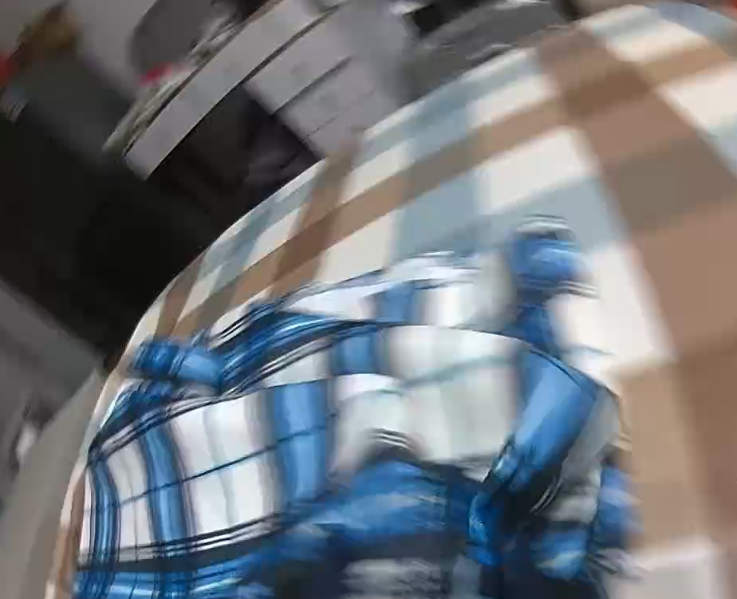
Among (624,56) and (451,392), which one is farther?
(624,56)

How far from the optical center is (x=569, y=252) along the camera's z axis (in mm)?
192

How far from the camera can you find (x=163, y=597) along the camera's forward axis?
17.0cm

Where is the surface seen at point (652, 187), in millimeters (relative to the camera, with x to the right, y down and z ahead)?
(123, -56, 189)

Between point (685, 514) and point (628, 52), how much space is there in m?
0.335

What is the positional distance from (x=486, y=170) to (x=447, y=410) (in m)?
0.193

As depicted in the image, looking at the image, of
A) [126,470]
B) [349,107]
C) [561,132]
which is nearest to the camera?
[126,470]

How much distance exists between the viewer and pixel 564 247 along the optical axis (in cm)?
19.4

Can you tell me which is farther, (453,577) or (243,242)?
(243,242)

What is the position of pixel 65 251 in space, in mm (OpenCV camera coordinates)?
(-1471, -309, 2058)

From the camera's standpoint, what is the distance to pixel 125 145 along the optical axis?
175.1 cm

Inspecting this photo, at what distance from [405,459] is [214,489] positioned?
9.4cm

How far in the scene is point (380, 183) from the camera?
378 mm

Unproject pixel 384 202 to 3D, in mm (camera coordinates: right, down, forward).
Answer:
(10, -69, 346)

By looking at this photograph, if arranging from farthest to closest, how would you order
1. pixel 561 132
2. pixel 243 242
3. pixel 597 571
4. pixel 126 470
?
1. pixel 243 242
2. pixel 561 132
3. pixel 126 470
4. pixel 597 571

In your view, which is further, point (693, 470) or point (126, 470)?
point (126, 470)

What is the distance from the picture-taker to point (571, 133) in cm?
26.1

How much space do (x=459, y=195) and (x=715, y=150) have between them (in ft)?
0.491

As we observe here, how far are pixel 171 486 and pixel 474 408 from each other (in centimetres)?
14.2

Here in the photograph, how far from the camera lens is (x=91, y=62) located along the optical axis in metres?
1.837

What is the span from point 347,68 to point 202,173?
0.806m

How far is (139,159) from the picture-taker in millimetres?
1736

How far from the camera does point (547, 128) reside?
0.921ft
